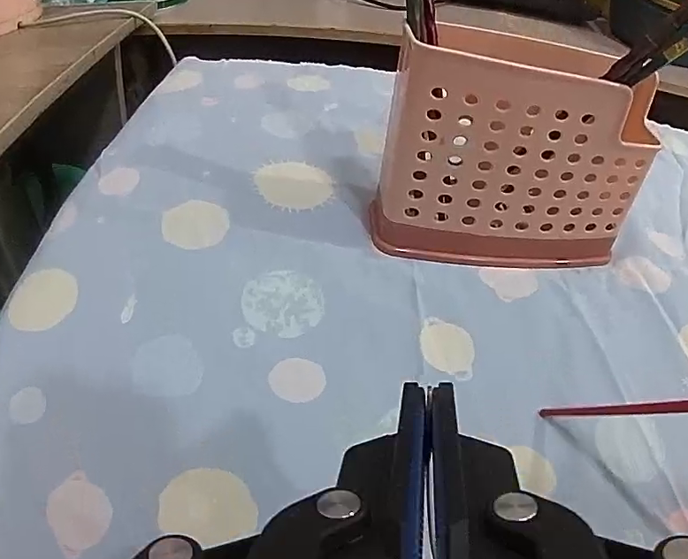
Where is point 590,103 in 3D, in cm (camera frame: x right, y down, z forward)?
(14.4, -10.5, 28.6)

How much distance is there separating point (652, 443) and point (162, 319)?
29.3cm

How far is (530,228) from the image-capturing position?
35.3cm

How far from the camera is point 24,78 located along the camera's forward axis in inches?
18.02

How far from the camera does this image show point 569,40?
761 mm

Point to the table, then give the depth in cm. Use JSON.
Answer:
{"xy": [92, 355], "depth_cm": 28.6}

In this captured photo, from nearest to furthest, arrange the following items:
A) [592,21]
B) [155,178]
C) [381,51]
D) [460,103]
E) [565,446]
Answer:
[565,446], [460,103], [155,178], [381,51], [592,21]

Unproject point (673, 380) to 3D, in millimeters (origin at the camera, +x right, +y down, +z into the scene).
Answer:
(207, 68, 297)

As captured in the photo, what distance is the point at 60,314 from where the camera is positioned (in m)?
0.304

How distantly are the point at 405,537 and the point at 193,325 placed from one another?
0.825 ft

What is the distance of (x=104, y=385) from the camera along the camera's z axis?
274 mm

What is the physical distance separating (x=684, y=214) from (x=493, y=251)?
237 millimetres

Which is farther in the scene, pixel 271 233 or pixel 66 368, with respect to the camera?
pixel 271 233

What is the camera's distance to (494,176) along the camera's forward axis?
324 millimetres

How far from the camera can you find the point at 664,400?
28.6 cm

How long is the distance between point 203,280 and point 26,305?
0.121 m

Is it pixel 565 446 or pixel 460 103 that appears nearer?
pixel 565 446

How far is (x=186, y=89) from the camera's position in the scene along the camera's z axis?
0.524m

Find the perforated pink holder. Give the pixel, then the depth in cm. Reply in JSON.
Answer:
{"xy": [516, 159], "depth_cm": 31.6}
